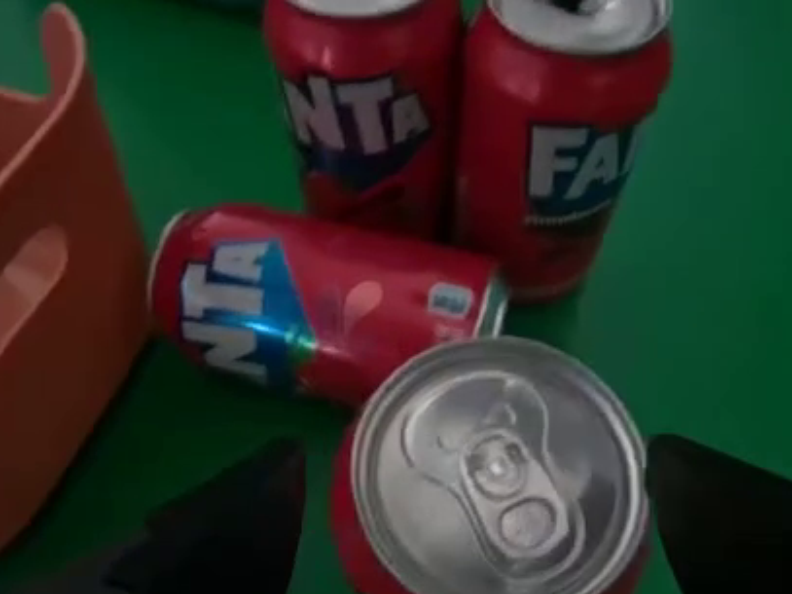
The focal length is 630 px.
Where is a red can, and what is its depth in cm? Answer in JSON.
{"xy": [362, 55], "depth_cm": 18.8}
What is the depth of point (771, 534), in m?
0.073
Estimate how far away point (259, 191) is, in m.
0.309
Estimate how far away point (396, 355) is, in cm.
20.5
